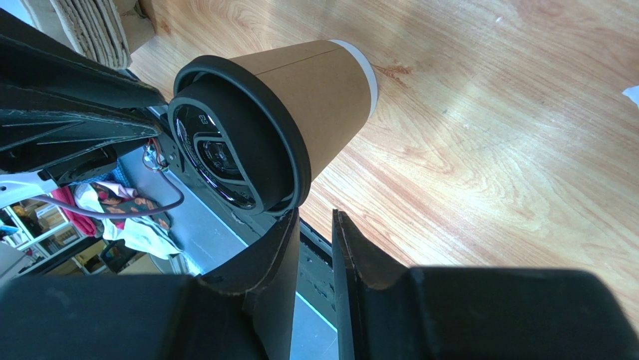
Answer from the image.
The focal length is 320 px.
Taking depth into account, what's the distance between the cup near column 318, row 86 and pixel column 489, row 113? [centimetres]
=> 9.1 centimetres
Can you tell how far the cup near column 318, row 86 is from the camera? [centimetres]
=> 16.2 centimetres
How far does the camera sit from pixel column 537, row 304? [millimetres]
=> 32 millimetres
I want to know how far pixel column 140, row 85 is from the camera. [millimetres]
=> 179 millimetres
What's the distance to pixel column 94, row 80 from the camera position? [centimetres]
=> 16.8 centimetres
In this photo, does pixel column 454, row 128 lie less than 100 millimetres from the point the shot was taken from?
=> no
